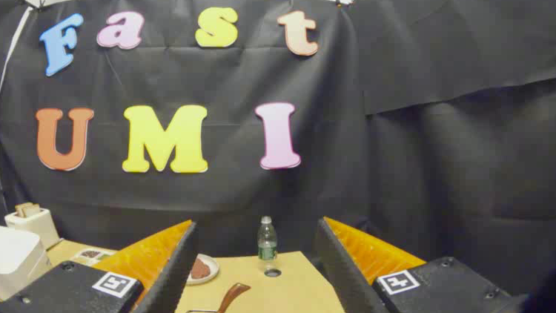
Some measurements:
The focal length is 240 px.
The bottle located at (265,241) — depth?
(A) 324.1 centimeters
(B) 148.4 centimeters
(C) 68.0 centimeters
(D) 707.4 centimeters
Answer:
(C)
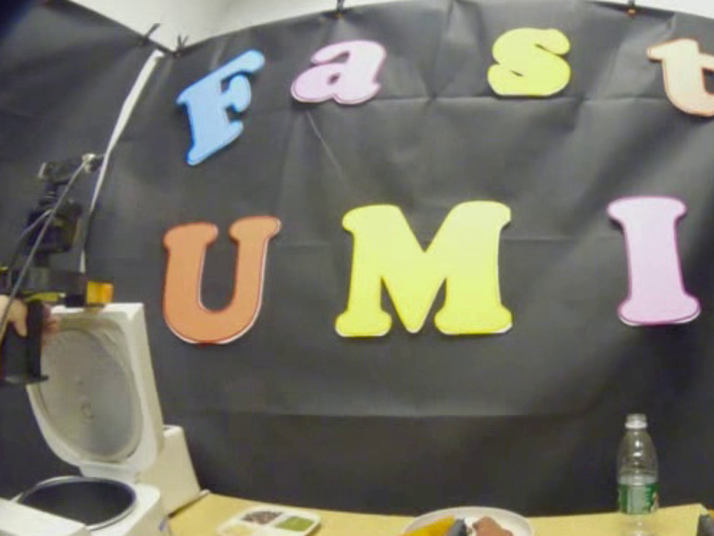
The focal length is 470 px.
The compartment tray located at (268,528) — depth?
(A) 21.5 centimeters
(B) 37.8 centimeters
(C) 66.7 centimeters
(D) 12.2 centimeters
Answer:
(C)
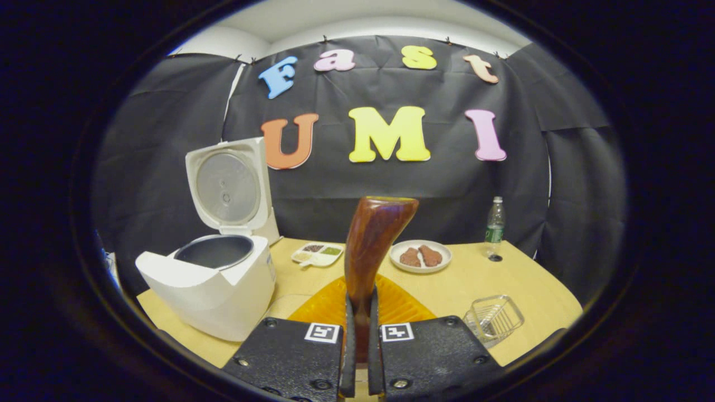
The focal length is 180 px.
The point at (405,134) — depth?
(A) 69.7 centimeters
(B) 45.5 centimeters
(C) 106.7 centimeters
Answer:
(A)
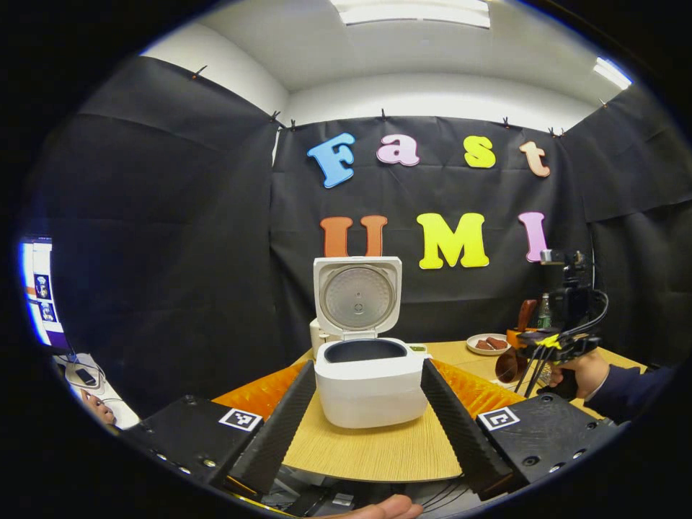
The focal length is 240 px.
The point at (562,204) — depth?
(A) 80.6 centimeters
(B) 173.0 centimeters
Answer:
(A)
